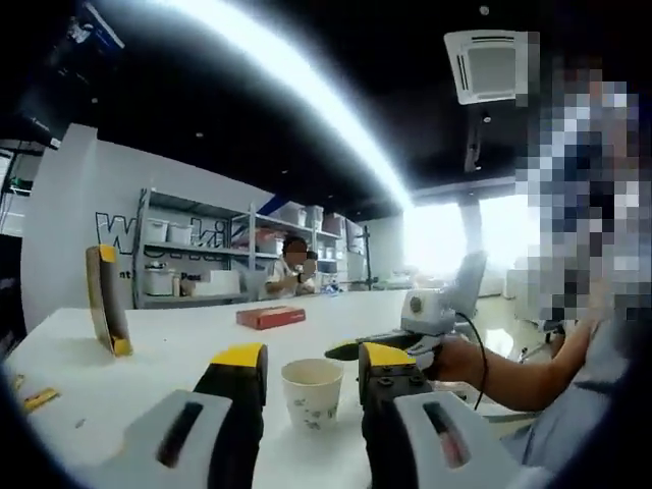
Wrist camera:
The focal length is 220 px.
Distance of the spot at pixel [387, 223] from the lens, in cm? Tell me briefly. Depth: 536 cm.
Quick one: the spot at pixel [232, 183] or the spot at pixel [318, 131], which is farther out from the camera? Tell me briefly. Looks like the spot at pixel [232, 183].
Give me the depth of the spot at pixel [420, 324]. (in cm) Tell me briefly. 27 cm, roughly.
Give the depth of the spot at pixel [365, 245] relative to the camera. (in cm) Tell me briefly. 266 cm.
